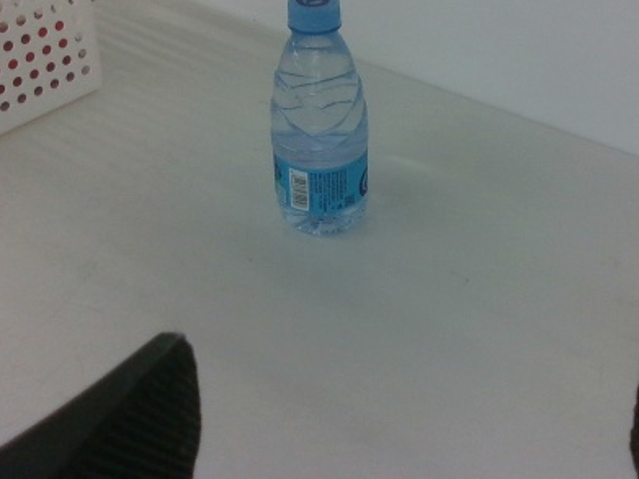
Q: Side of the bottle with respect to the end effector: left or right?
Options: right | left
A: left
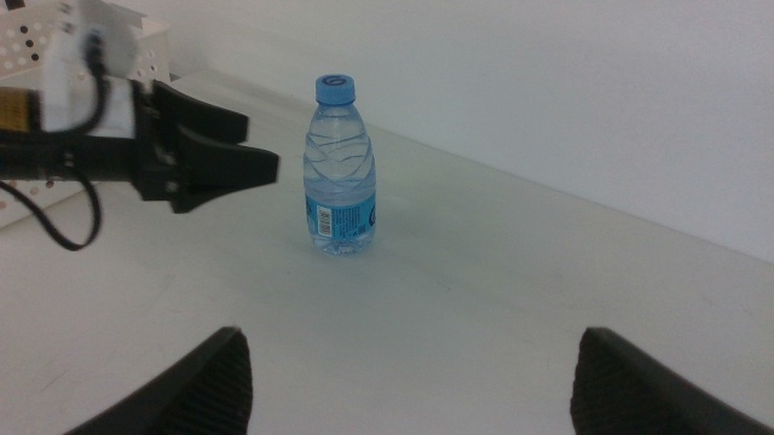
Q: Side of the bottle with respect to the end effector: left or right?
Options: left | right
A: left
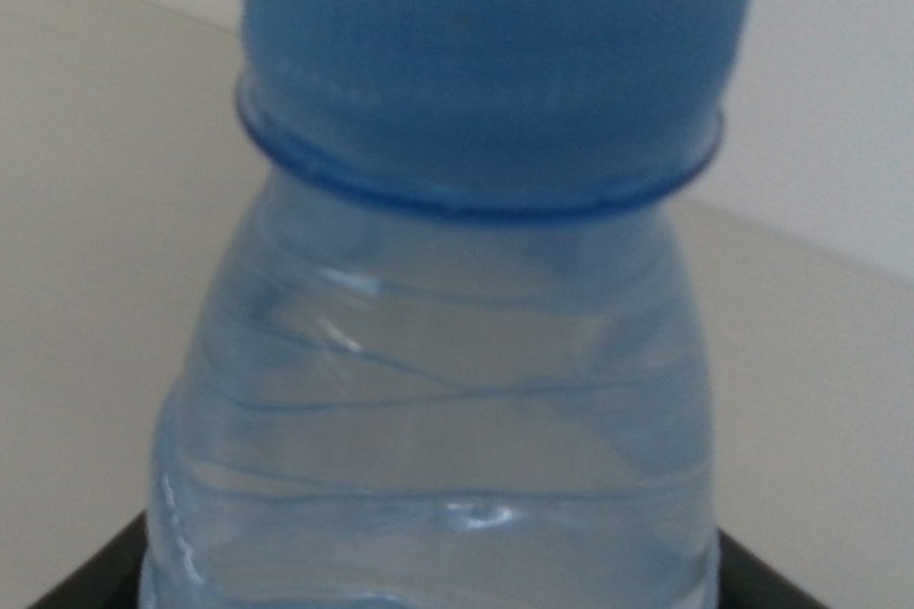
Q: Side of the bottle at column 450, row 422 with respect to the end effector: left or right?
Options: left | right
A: right
